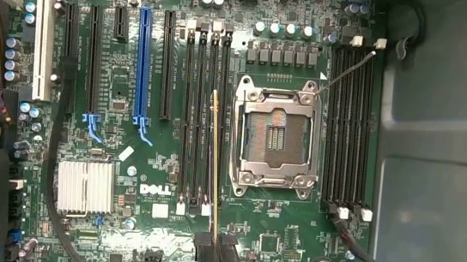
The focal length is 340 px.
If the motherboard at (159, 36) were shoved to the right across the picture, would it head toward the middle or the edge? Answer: the middle
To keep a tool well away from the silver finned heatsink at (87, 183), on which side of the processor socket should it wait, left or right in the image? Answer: right
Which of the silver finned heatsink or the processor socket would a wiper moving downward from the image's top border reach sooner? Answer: the processor socket
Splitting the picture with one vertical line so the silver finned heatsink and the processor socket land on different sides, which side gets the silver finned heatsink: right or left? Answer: left
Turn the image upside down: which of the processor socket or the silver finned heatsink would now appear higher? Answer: the silver finned heatsink
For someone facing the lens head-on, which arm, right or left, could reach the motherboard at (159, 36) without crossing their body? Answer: right
